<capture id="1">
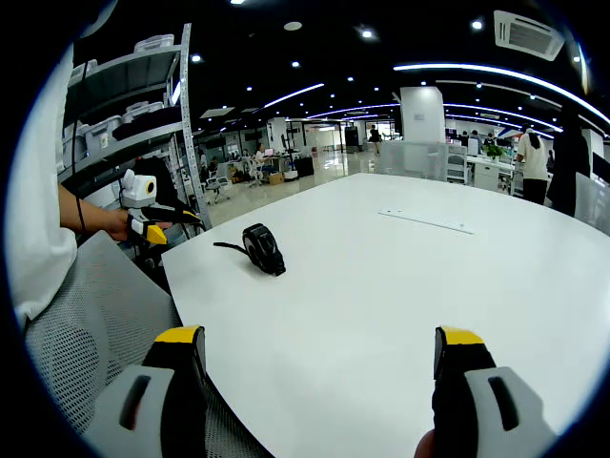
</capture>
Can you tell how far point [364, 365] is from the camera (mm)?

194

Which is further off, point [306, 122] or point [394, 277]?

point [306, 122]

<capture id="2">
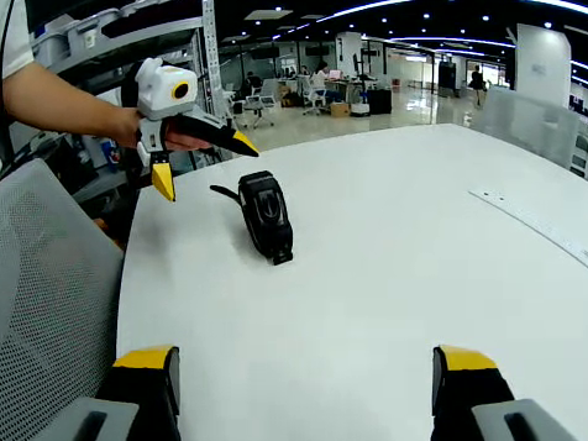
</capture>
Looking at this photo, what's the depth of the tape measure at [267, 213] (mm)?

286

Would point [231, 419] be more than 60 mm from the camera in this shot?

Yes.

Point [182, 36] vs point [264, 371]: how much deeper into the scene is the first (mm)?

790

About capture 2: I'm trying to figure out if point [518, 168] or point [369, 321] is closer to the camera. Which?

point [369, 321]

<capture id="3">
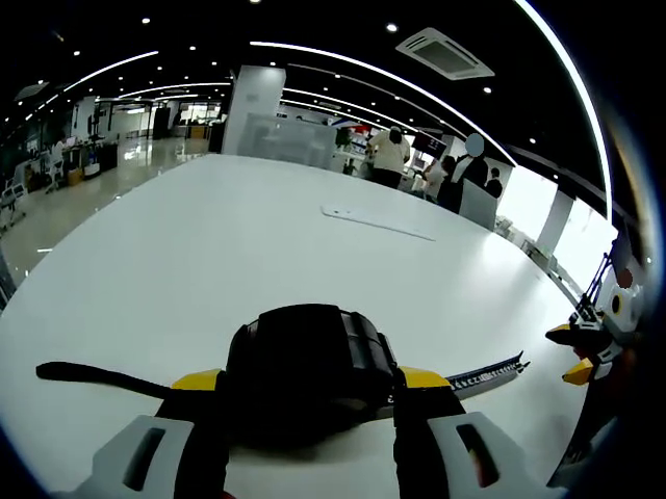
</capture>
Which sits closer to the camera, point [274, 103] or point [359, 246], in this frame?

point [359, 246]

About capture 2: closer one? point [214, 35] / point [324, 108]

point [214, 35]

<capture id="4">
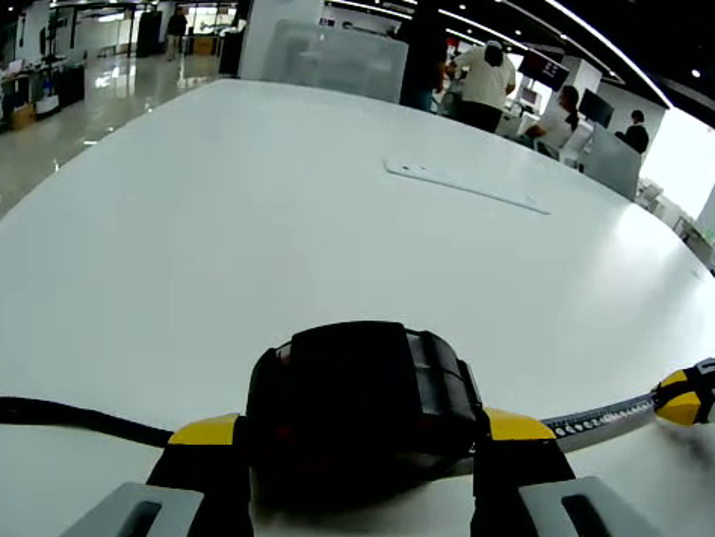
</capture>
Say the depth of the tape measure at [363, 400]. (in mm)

81

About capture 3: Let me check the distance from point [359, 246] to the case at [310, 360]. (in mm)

294

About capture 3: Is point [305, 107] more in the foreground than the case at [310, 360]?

No.

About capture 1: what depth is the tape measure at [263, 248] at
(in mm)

367

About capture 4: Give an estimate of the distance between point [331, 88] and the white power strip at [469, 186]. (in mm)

687

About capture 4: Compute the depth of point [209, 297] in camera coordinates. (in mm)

197

